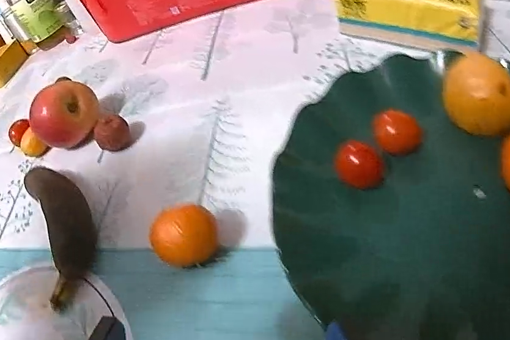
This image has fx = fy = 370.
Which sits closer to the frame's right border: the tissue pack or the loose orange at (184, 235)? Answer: the tissue pack
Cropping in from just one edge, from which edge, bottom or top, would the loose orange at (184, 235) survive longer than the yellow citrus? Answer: top
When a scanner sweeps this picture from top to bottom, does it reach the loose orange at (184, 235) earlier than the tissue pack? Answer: no
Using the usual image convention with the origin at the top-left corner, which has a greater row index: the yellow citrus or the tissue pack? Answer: the yellow citrus
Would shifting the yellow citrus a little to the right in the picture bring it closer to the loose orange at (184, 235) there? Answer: no
